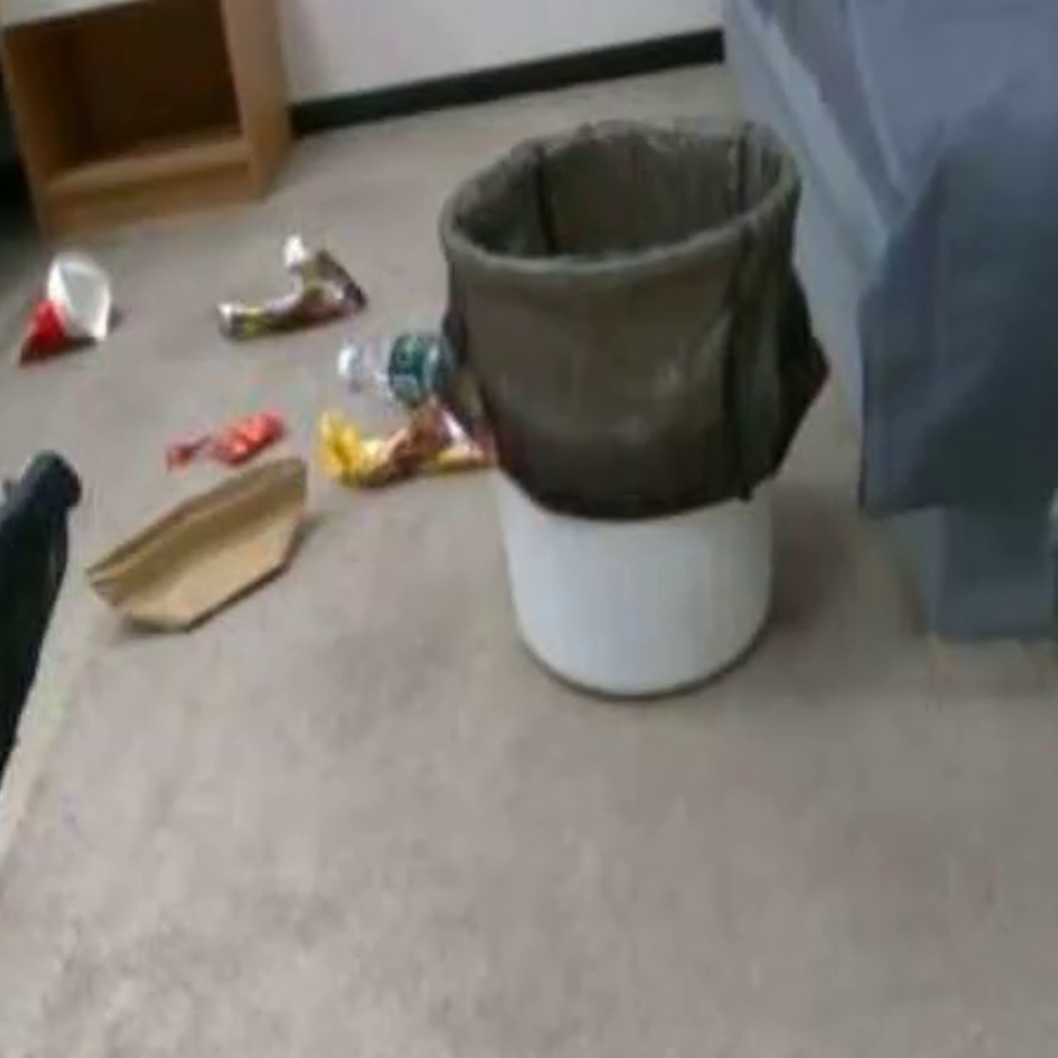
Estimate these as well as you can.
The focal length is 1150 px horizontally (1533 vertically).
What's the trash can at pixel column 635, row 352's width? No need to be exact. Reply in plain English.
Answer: The width across the trash can at pixel column 635, row 352 works out to 23 centimeters.
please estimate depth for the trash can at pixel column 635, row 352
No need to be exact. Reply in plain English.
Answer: The trash can at pixel column 635, row 352 lies at roughly 71 centimeters from the camera.
